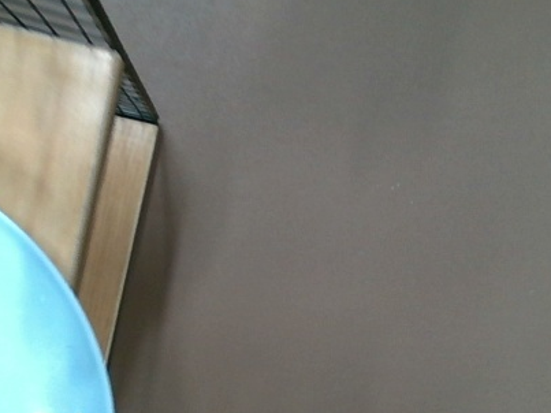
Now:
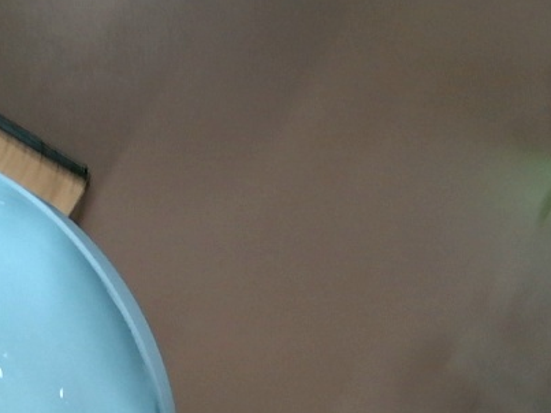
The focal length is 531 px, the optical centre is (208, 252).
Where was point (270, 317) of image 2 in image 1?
[521, 266]
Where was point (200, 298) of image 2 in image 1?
[396, 269]
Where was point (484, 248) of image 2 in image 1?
out of view
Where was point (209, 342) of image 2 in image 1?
[434, 334]
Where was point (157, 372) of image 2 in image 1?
moved
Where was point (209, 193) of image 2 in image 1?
[355, 100]
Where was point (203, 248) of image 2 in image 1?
[373, 189]
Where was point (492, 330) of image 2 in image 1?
out of view
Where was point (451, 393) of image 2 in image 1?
out of view
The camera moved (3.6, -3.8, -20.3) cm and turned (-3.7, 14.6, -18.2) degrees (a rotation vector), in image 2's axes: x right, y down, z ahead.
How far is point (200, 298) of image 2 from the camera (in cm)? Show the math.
Same point in image 1: (396, 269)
Lens distortion: small
With the camera's turn undone = (396, 269) rotated by (3.7, -14.6, 18.2) degrees = (247, 269)
Parallax in x = 247 - 200 = 47 px
Pixels from centre = 247 - 208 = 39 px
Depth = (focal length * move right - pixels from centre * move ahead) / parallax = (531 * 3.6 - 39 * (-20.3)) / 47 = (1911.6 - (-791.7)) / 47 = 2703.3 / 47 = 57.5 cm
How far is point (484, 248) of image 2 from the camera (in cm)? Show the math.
Same point in image 1: out of view, so can't triangulate
Depth by eye ~ 64.0 cm
